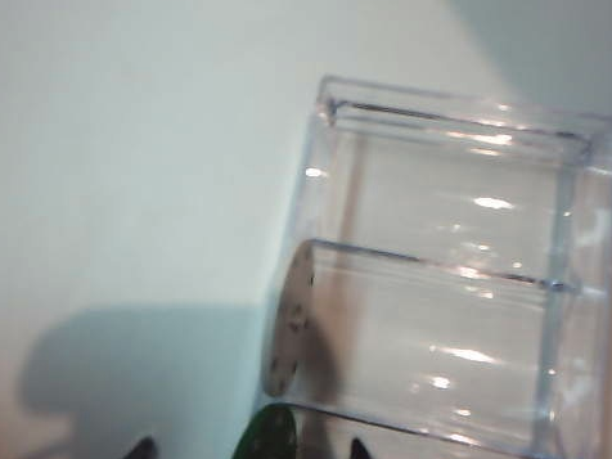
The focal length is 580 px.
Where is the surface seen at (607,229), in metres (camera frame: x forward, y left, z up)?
(0.161, -0.083, 0.000)

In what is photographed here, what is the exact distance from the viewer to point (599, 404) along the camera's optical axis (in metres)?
0.150

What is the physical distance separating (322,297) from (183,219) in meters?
0.047

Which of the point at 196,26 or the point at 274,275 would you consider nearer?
the point at 274,275

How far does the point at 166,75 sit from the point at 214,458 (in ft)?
0.372

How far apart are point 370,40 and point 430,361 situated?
0.097 metres

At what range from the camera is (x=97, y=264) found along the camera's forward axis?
16.9 centimetres

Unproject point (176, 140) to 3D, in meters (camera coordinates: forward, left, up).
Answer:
(0.176, 0.039, 0.027)

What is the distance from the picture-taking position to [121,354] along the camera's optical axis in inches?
6.38

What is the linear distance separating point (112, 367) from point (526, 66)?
0.484ft

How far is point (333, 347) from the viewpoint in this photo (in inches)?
6.22

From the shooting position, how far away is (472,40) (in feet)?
0.581

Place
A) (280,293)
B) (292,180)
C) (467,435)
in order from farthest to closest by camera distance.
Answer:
1. (292,180)
2. (467,435)
3. (280,293)

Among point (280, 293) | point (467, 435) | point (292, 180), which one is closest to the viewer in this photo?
point (280, 293)

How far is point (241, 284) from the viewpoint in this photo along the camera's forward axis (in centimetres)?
16.4

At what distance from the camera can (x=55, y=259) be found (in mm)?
170

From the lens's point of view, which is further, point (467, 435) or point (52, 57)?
point (52, 57)

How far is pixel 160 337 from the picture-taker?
6.39 inches

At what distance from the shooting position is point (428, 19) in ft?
0.590

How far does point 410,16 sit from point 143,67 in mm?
85

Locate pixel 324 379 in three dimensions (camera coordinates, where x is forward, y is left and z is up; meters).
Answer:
(0.156, -0.005, -0.040)

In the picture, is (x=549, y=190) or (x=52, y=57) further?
(x=52, y=57)

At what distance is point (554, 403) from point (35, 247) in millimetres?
150
